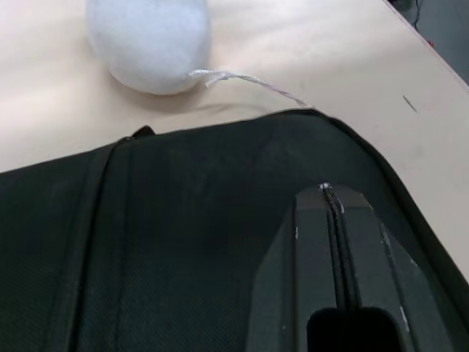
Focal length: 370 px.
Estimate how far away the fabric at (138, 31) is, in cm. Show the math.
Real size ≈ 6.3 cm
Edge pixels: (87, 31), (209, 31)
Size in pixels = 209 − 87 = 122 px
Depth = focal length × real size ÷ size in pixels = 370 × 6.3 ÷ 122 = 19.1 cm
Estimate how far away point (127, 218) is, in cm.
11.9
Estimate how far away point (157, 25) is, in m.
0.182
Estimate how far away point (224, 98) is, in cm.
20.4
